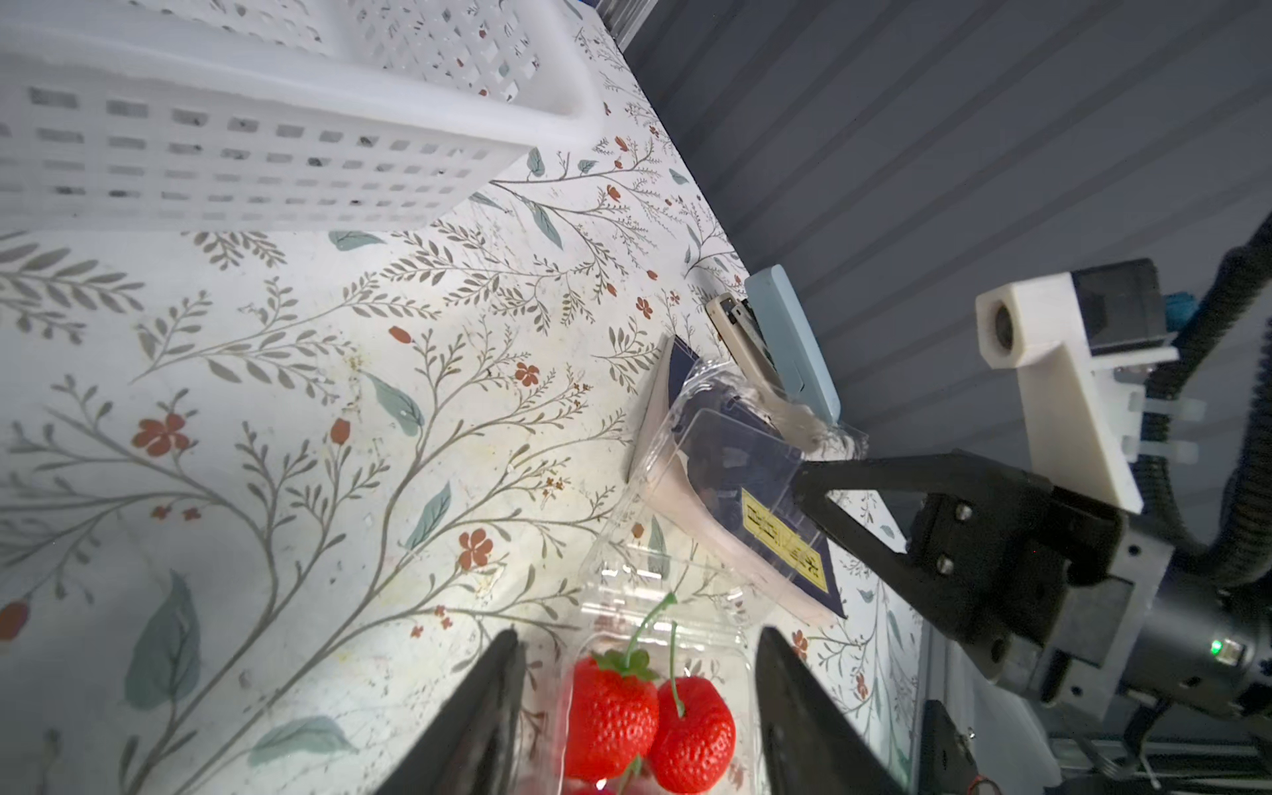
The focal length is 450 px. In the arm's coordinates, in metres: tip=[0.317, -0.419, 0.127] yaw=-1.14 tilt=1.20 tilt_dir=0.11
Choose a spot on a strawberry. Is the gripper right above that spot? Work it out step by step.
Strawberry: pixel (616, 697)
Spot straight below the gripper: (447, 686)
Error right in the picture ≈ 0.058 m
Error up in the picture ≈ -0.003 m
Picture right, in the arm's axes = (cos(yaw), sin(yaw)) = (cos(-1.14), sin(-1.14)) = (0.418, -0.909)
Picture up, in the arm's axes = (-sin(yaw), cos(yaw)) = (0.909, 0.418)
Move = error right × picture right + error up × picture up = 0.058 × (0.418, -0.909) + (-0.003) × (0.909, 0.418) = (0.022, -0.054) m
Goal = tip + move = (0.317, -0.419) + (0.022, -0.054) = (0.339, -0.473) m
Length of the move = √(0.022² + (-0.054)²) = 0.058 m
Lined up (within 0.02 m)? 0.058 ≥ 0.02, so no
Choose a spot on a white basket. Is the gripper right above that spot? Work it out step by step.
White basket: pixel (187, 114)
Spot straight below the gripper: (447, 686)
Error right in the picture ≈ -0.122 m
Error up in the picture ≈ 0.106 m
Picture right, in the arm's axes = (cos(yaw), sin(yaw)) = (cos(-1.14), sin(-1.14)) = (0.418, -0.909)
Picture up, in the arm's axes = (-sin(yaw), cos(yaw)) = (0.909, 0.418)
Move = error right × picture right + error up × picture up = -0.122 × (0.418, -0.909) + 0.106 × (0.909, 0.418) = (0.045, 0.155) m
Goal = tip + move = (0.317, -0.419) + (0.045, 0.155) = (0.362, -0.264) m
Length of the move = √(0.045² + 0.155²) = 0.161 m
Lined up (within 0.02 m)? 0.161 ≥ 0.02, so no
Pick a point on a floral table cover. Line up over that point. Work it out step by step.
Floral table cover: pixel (324, 428)
Spot straight below the gripper: (447, 686)
Error right in the picture ≈ -0.068 m
Error up in the picture ≈ 0.074 m
Picture right, in the arm's axes = (cos(yaw), sin(yaw)) = (cos(-1.14), sin(-1.14)) = (0.418, -0.909)
Picture up, in the arm's axes = (-sin(yaw), cos(yaw)) = (0.909, 0.418)
Move = error right × picture right + error up × picture up = -0.068 × (0.418, -0.909) + 0.074 × (0.909, 0.418) = (0.039, 0.093) m
Goal = tip + move = (0.317, -0.419) + (0.039, 0.093) = (0.356, -0.326) m
Length of the move = √(0.039² + 0.093²) = 0.101 m
Lined up already (within 0.02 m)? 0.101 ≥ 0.02, so no
